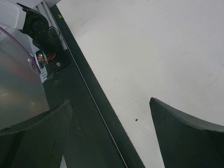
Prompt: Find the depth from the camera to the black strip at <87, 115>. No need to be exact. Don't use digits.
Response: three hundred fifty-eight millimetres

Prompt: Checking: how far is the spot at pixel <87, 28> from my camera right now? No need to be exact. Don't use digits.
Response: four hundred seventy-nine millimetres

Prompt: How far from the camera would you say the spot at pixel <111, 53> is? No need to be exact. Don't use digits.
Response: four hundred nine millimetres

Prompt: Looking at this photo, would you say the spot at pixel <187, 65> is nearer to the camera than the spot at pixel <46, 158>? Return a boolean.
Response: false

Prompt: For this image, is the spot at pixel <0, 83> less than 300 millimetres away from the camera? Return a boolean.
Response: false

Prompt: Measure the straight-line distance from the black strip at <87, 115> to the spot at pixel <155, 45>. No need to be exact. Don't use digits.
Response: two hundred sixty-three millimetres

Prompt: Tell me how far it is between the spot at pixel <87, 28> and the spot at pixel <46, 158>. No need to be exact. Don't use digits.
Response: four hundred sixty-three millimetres

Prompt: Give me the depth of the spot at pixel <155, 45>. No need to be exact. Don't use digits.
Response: three hundred seventy-three millimetres

